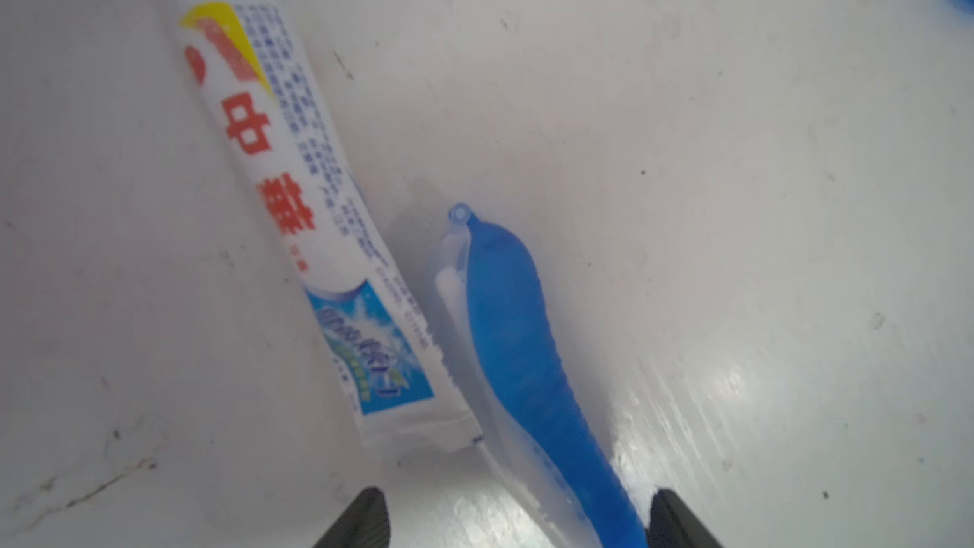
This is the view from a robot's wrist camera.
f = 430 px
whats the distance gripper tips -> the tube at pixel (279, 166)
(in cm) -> 7.9 cm
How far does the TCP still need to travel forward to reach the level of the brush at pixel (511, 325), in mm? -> 13 mm
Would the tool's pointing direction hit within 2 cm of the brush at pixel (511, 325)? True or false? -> false
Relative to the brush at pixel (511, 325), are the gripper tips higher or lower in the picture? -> lower
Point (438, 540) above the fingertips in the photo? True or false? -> false
